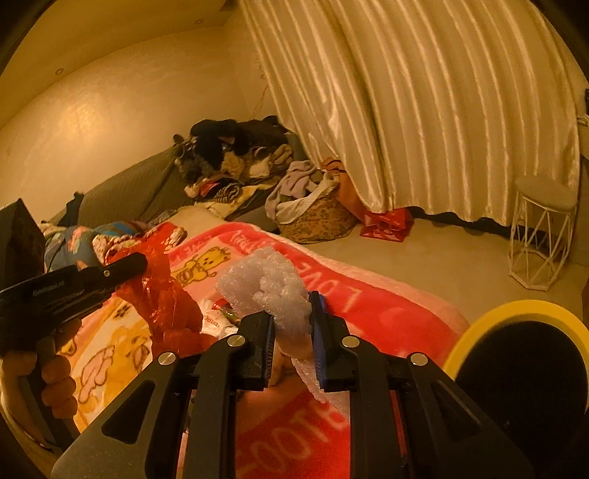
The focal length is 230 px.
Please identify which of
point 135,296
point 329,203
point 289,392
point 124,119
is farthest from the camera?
point 124,119

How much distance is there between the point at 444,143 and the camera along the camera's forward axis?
927mm

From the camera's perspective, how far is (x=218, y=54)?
1.960 meters

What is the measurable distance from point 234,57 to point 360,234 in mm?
2514

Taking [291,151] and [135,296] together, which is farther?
[291,151]

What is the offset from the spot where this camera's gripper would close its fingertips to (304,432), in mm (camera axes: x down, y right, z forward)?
(165, 11, 47)

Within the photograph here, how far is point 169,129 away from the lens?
195.3cm

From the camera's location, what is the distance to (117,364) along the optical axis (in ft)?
1.009

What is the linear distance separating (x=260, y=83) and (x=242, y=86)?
46.6cm

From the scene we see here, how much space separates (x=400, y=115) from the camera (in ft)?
3.416

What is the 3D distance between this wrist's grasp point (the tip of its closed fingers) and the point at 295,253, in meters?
0.357

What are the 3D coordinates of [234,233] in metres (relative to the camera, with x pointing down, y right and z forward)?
(-0.029, -0.193, 0.726)

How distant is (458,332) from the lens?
0.233 m

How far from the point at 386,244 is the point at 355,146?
644mm

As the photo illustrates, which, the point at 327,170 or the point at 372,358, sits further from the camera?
the point at 327,170

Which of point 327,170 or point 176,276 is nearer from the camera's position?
point 176,276

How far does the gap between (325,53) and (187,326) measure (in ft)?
5.119

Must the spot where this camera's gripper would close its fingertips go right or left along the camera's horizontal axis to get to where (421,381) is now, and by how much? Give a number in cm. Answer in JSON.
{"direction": "right", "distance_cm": 3.8}

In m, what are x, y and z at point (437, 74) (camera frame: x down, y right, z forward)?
(-0.842, 0.723, 0.718)

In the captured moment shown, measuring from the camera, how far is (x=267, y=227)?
1821 millimetres

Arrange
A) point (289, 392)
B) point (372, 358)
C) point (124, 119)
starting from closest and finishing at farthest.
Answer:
1. point (372, 358)
2. point (289, 392)
3. point (124, 119)

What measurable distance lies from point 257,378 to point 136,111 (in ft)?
9.054

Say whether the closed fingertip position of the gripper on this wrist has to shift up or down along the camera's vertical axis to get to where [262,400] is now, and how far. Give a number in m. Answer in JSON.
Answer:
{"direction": "down", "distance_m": 0.157}

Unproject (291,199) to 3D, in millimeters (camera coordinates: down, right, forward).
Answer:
(-283, -17, 1509)

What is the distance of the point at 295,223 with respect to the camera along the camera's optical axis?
59.45 inches

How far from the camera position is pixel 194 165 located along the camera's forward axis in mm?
1590

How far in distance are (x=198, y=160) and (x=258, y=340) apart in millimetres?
1802
